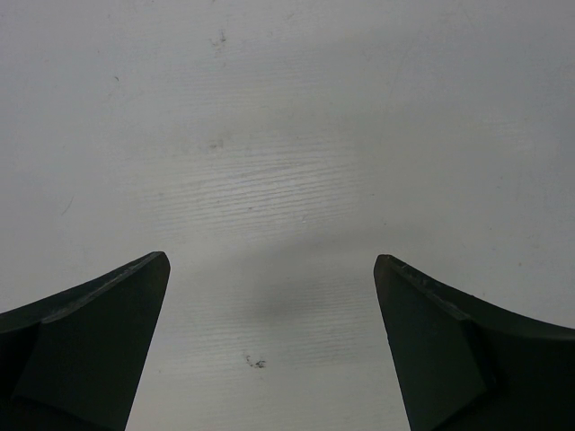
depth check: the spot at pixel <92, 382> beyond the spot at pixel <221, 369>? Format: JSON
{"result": false}
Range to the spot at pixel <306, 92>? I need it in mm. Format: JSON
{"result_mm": 292}
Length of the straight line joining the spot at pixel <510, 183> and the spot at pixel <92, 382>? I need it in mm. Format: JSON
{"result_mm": 320}
